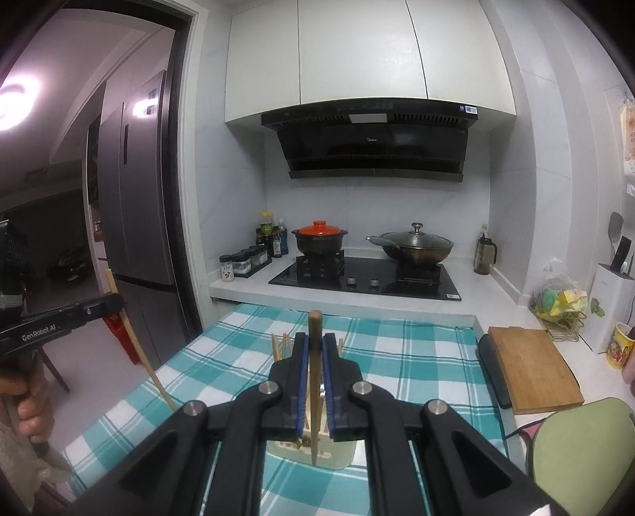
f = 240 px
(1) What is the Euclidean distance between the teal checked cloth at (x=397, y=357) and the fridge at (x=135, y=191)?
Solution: I'd say 130.3 centimetres.
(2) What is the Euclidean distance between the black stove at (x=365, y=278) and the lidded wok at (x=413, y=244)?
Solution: I'd say 24.3 centimetres.
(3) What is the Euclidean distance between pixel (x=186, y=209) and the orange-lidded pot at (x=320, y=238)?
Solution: I'd say 55.2 centimetres.
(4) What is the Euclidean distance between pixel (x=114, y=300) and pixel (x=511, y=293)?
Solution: I'd say 111.2 centimetres.
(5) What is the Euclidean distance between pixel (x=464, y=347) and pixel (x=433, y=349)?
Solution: I'd say 10.3 centimetres.
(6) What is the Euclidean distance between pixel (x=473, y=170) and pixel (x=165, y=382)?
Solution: I'd say 152.5 centimetres.
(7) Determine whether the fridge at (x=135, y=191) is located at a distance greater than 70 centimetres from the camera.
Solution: yes
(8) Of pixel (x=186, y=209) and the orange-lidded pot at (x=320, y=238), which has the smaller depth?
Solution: pixel (x=186, y=209)
